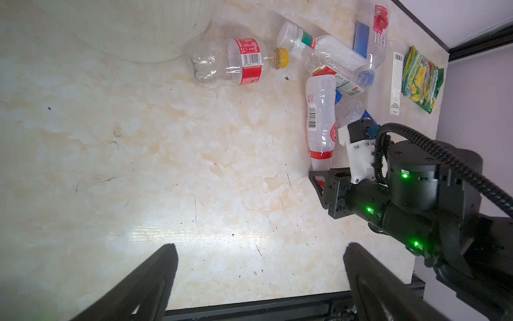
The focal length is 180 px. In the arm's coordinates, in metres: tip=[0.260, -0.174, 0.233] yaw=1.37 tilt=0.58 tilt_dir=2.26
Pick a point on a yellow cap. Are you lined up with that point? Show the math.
Yellow cap: at (284, 58)
Going straight down, the gripper lands at: (206, 182)
Gap right in the image ≈ 0.123 m
Gap up in the image ≈ 0.194 m
Image right, in the arm's axes = (cos(yaw), sin(yaw)) = (cos(1.37), sin(1.37)) = (0.199, 0.980)
Image up, in the arm's axes = (-sin(yaw), cos(yaw)) = (-0.980, 0.199)
Move = gap right * image right + gap up * image up = 0.123 * (0.199, 0.980) + 0.194 * (-0.980, 0.199) = (-0.166, 0.159) m
Goal = tip + move = (0.260, -0.174) + (-0.166, 0.159) = (0.094, -0.015) m
Distance to move = sqrt((-0.166)^2 + 0.159^2) = 0.230 m
Lined up (within 0.02 m)? 0.230 >= 0.02, so no
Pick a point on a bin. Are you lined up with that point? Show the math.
Bin: at (133, 27)
Going straight down, the gripper lands at: (206, 182)
Gap right in the image ≈ -0.078 m
Gap up in the image ≈ 0.162 m
Image right, in the arm's axes = (cos(yaw), sin(yaw)) = (cos(1.37), sin(1.37)) = (0.199, 0.980)
Image up, in the arm's axes = (-sin(yaw), cos(yaw)) = (-0.980, 0.199)
Move = gap right * image right + gap up * image up = -0.078 * (0.199, 0.980) + 0.162 * (-0.980, 0.199) = (-0.174, -0.044) m
Goal = tip + move = (0.260, -0.174) + (-0.174, -0.044) = (0.086, -0.218) m
Distance to move = sqrt((-0.174)^2 + (-0.044)^2) = 0.179 m
Lined up (within 0.02 m)? 0.179 >= 0.02, so no
